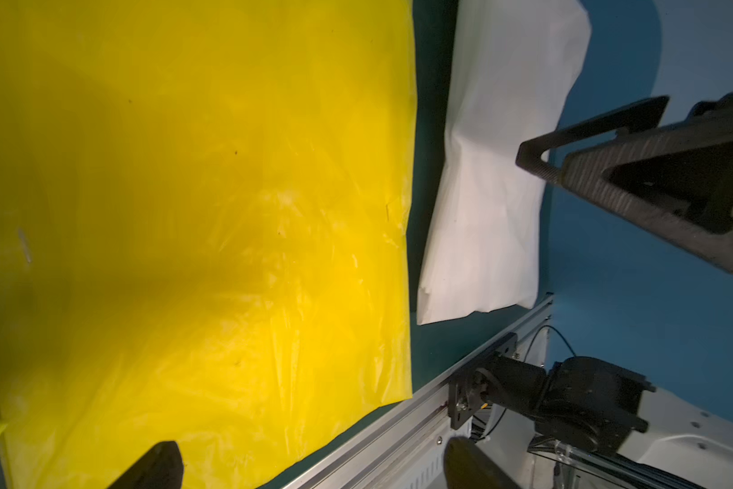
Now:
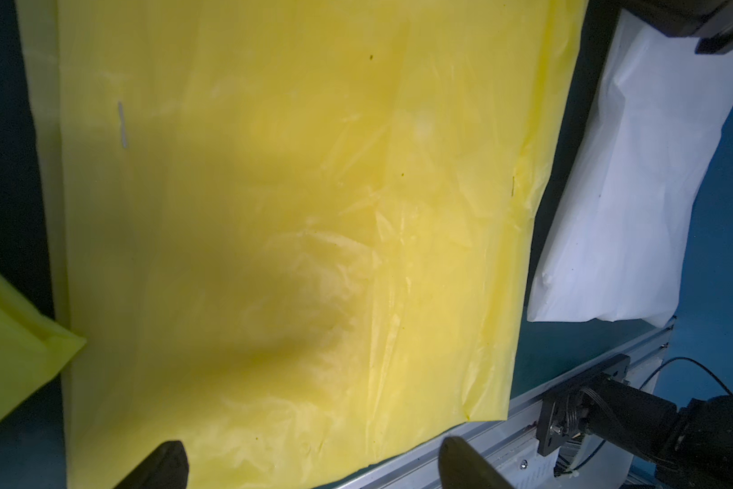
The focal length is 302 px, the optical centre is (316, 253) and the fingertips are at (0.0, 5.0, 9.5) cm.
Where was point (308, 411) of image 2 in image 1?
[228, 433]
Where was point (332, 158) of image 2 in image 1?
[214, 235]
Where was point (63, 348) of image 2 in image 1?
out of view
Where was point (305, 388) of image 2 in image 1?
[222, 415]
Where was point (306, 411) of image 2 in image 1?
[227, 433]
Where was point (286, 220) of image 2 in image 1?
[182, 290]
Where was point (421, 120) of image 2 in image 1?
[288, 188]
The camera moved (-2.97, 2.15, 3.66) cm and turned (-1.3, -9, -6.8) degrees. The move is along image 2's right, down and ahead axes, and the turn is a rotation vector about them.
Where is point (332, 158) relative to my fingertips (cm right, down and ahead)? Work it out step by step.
Same point in image 1: (214, 235)
Lens distortion: small, but non-square pixels can throw off triangulation
Depth by eye ~ 12.4 cm
Right of the camera ~ 0.6 cm
Down from the camera ~ -3.7 cm
Offset = (right, down, depth) - fingertips = (0.6, -3.7, 12.4) - (0.0, 5.0, 9.5) = (0.6, -8.7, 2.9) cm
If I closed now, would that point be between the fingertips? no
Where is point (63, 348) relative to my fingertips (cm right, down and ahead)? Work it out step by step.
Same point in image 1: out of view, so can't triangulate
Depth by eye ~ 9.1 cm
Right of the camera ~ -7.7 cm
Down from the camera ~ 2.7 cm
Offset = (right, down, depth) - fingertips = (-7.7, 2.7, 9.1) - (0.0, 5.0, 9.5) = (-7.7, -2.3, -0.4) cm
If I closed now, would that point be between the fingertips? no
